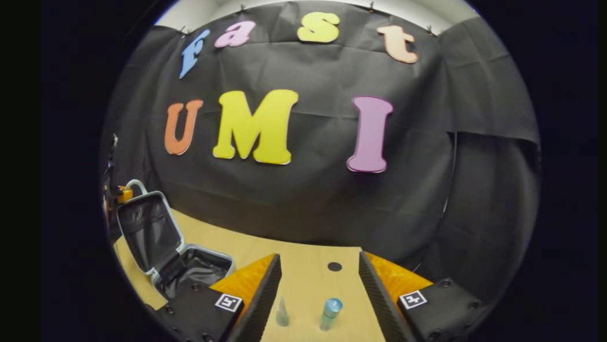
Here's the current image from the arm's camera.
**What distance separates point column 466, row 198 from the camera?
[1] 29.4 centimetres [2] 64.2 centimetres [3] 43.4 centimetres [4] 19.9 centimetres**
[2]

**depth of point column 264, row 227
[1] 83.1 centimetres [2] 151.7 centimetres [3] 45.5 centimetres [4] 276.9 centimetres**
[1]

**What depth does the camera see point column 383, row 169 at?
[1] 72.2 centimetres [2] 101.8 centimetres [3] 51.2 centimetres [4] 143.4 centimetres**
[1]

**the depth at point column 279, row 160?
[1] 447.9 centimetres [2] 248.5 centimetres [3] 137.9 centimetres [4] 76.5 centimetres**
[4]

**Estimate the camera's range to point column 343, row 191.
[1] 116.8 centimetres [2] 179.0 centimetres [3] 76.3 centimetres [4] 274.1 centimetres**
[3]

**Camera distance of point column 343, row 212?
[1] 78.0 centimetres [2] 42.3 centimetres**
[1]

**What depth does the camera see point column 202, row 137 at?
[1] 80.0 centimetres [2] 173.2 centimetres [3] 117.7 centimetres**
[1]

